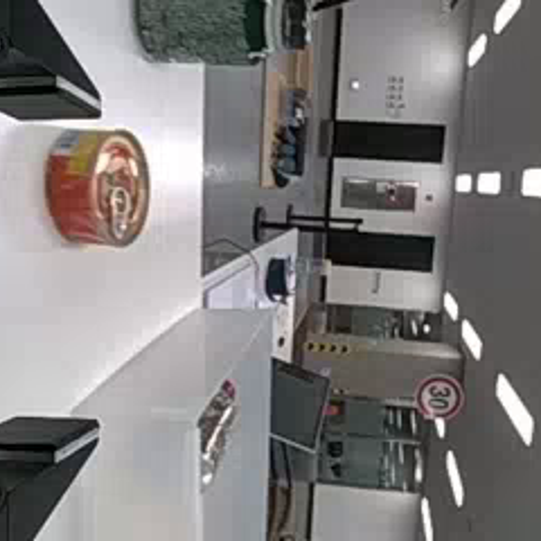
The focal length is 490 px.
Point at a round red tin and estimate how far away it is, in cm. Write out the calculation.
Pixel: (93, 190)
Endpoints: (96, 131), (96, 244)
Apparent size = 244 − 131 = 113 px
Physical size ≈ 6.8 cm
Distance = focal length × physical size ÷ apparent size = 490 × 6.8 ÷ 113 = 29.5 cm
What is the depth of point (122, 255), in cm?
38.4
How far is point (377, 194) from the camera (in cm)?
845.5
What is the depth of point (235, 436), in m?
0.585
